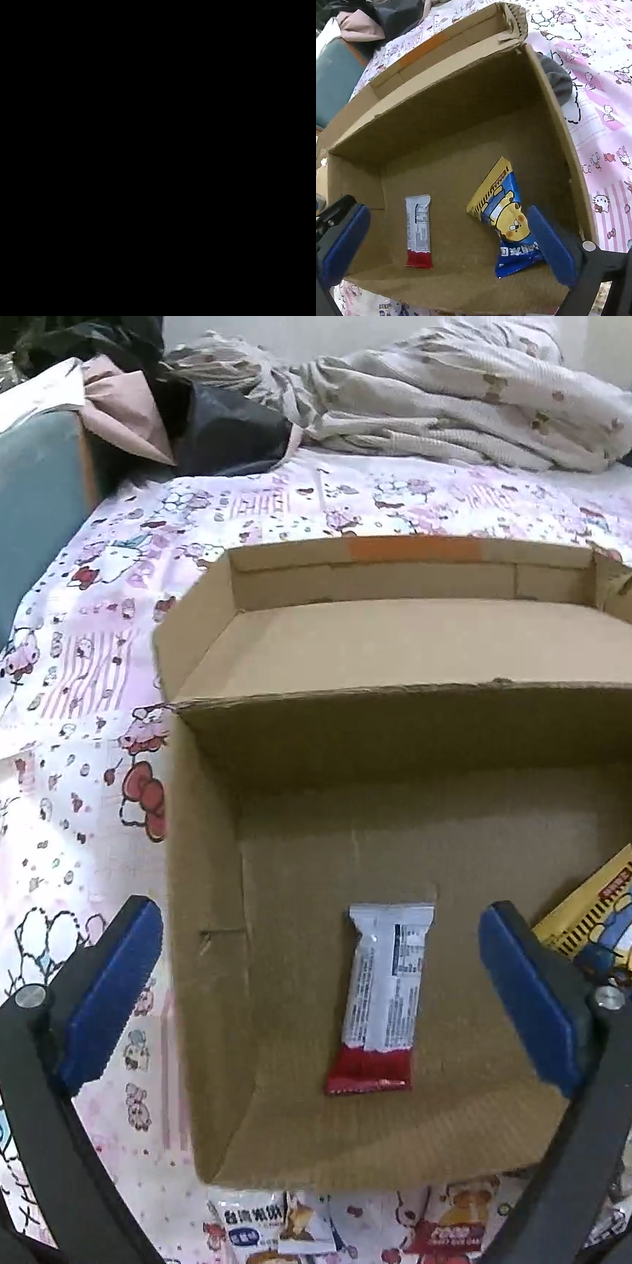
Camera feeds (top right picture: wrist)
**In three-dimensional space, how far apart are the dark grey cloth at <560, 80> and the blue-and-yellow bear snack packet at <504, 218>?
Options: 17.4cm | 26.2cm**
17.4cm

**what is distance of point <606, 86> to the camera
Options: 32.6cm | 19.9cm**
19.9cm

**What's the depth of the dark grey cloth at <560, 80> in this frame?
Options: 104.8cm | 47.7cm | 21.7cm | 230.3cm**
21.7cm

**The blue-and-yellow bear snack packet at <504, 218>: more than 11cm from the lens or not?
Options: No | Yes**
Yes

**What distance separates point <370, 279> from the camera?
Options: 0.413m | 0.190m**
0.190m

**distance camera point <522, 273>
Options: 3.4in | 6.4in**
6.4in

